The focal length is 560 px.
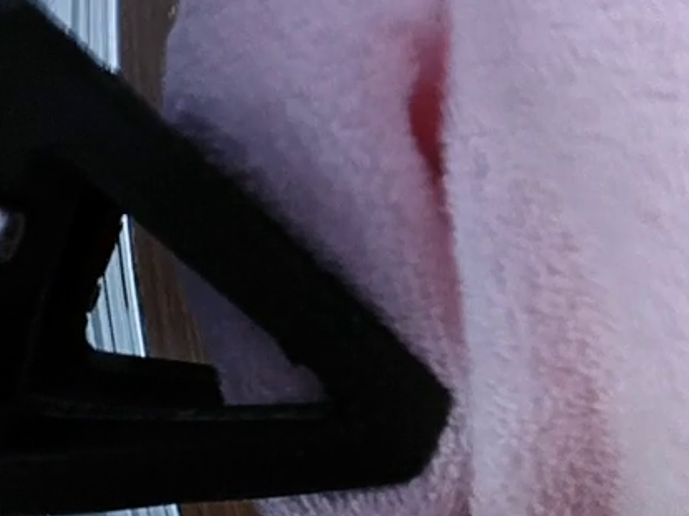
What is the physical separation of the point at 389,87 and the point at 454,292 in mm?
27

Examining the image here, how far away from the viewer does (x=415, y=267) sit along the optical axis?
0.225 ft

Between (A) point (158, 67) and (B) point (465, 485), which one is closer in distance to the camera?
(B) point (465, 485)

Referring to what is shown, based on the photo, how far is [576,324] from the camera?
0.063 m

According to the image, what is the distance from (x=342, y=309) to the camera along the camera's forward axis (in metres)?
0.067

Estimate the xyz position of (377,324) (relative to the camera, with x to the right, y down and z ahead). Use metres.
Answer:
(0.004, 0.008, 0.070)

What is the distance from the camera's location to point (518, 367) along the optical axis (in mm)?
65

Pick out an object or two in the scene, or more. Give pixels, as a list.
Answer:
- towel (666,228)

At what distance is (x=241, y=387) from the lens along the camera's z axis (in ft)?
0.248

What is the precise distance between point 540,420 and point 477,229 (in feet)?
0.081

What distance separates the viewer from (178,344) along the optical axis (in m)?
0.196

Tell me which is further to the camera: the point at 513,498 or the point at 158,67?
the point at 158,67

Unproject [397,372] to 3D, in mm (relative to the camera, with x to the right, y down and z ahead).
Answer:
(7, 15, 72)

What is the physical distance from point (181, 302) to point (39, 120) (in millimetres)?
146

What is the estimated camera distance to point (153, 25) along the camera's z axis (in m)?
0.189

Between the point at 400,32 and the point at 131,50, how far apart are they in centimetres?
17.9

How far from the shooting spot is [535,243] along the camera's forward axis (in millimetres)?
64
